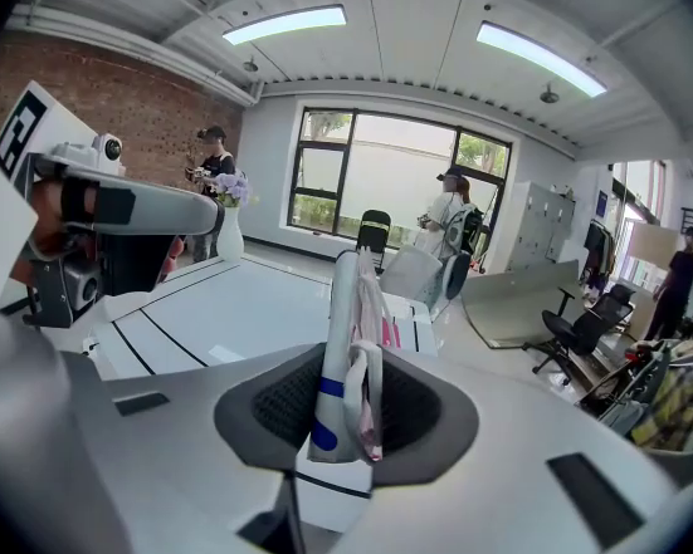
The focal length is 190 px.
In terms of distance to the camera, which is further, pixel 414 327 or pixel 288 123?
pixel 288 123

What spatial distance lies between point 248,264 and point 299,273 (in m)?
0.20

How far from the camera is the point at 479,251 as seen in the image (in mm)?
2817

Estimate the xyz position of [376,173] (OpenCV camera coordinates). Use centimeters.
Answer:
(48.4, -164.8, 275.8)

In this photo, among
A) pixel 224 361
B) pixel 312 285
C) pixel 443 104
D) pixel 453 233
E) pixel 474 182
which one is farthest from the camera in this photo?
pixel 474 182

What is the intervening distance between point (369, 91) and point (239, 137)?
239.6 centimetres

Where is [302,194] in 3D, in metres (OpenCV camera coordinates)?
(-0.787, -1.454, 3.118)

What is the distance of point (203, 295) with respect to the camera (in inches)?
17.37

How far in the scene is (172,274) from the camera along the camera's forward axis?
48.5cm

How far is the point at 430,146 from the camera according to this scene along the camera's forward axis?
7.910 feet

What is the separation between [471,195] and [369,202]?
1.69 m

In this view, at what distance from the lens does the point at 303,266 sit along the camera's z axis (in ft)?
9.19

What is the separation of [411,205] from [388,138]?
45.47 inches

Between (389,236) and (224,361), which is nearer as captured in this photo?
(224,361)

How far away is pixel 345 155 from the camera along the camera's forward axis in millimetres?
2707

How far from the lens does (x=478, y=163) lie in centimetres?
231.9

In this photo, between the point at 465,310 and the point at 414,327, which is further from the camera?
the point at 465,310

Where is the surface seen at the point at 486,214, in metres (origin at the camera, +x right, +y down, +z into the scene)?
(2.294, -0.983, 2.581)

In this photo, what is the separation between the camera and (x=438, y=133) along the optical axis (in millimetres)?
2299

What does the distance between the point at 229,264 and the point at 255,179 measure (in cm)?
307.7

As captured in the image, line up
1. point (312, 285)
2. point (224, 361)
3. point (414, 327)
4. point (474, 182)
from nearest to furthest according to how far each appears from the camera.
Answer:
point (224, 361) → point (414, 327) → point (312, 285) → point (474, 182)

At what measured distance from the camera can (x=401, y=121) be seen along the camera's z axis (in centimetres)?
236.0

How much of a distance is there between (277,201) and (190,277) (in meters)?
2.90
